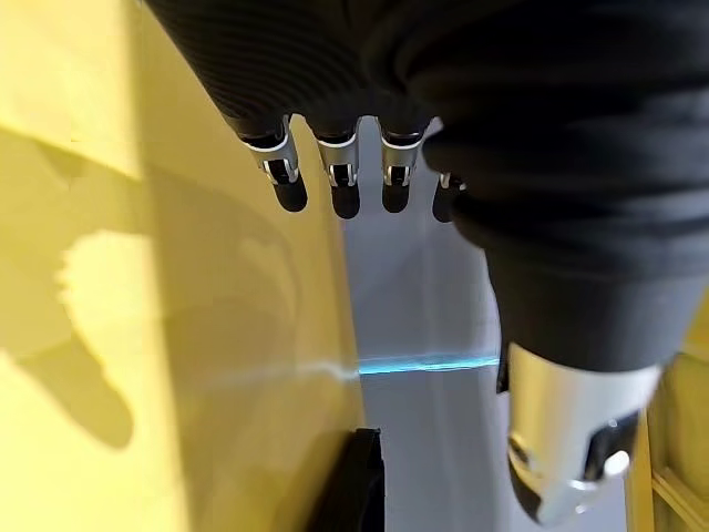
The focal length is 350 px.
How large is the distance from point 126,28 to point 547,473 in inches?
8.54

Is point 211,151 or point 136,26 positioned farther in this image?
point 211,151

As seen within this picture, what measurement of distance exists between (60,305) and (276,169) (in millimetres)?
90

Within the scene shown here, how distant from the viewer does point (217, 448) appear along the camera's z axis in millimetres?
181

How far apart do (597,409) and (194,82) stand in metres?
0.23

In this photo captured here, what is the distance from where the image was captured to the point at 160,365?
150 millimetres

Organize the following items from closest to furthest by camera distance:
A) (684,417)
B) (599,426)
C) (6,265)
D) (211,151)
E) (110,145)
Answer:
(599,426) < (6,265) < (110,145) < (211,151) < (684,417)

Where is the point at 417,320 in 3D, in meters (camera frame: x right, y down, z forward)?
(0.122, 0.077, 0.768)

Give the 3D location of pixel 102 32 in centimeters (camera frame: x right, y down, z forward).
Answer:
(-10.2, -9.9, 13.5)

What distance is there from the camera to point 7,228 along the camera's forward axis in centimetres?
10.2

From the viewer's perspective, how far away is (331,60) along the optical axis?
0.07 meters

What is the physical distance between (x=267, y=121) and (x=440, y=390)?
2.491ft

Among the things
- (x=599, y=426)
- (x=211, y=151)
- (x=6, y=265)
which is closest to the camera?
(x=599, y=426)

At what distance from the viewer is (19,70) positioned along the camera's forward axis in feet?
0.35

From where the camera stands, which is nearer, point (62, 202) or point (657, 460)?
point (62, 202)

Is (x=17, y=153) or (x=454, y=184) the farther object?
(x=454, y=184)

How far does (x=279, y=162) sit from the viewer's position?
0.462 ft

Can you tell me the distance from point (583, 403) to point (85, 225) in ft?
0.53

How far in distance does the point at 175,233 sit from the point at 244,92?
0.10 meters

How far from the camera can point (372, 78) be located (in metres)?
0.07

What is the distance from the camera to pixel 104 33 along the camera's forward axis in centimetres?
13.6

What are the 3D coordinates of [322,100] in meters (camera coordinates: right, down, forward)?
(-0.010, -0.045, 0.085)

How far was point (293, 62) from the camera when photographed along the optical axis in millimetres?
73
